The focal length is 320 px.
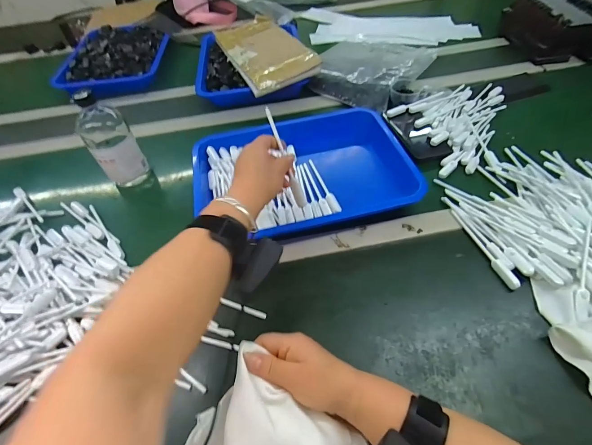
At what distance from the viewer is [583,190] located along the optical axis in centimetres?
47.4

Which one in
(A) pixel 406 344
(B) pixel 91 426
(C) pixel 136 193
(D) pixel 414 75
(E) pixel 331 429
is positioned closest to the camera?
(B) pixel 91 426

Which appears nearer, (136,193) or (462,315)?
(462,315)

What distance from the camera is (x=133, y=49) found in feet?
2.906

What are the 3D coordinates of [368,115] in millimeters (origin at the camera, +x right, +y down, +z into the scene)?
(142, -209, 624)

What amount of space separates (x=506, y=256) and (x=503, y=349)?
128mm

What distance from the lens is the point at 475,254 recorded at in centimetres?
45.2

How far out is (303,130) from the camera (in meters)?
0.677

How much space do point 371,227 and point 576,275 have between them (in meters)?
0.267

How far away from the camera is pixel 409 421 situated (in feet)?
0.932

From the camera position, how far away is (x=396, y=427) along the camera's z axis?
0.933ft

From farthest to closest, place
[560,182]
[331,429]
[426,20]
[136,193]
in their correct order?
[426,20]
[136,193]
[560,182]
[331,429]

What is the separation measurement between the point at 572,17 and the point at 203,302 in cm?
97.2

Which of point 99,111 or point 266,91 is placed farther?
point 266,91

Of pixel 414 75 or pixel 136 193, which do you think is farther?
pixel 414 75

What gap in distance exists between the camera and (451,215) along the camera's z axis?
19.79 inches

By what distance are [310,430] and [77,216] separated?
0.511 m

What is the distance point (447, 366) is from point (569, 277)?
20.4 centimetres

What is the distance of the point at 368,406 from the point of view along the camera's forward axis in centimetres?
29.4

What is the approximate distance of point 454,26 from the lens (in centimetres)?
94.6

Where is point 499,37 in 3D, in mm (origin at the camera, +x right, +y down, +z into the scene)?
(570, -518, 891)

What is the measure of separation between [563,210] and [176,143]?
0.746m

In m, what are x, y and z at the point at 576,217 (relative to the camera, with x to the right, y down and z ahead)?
(0.394, -0.007, 0.448)
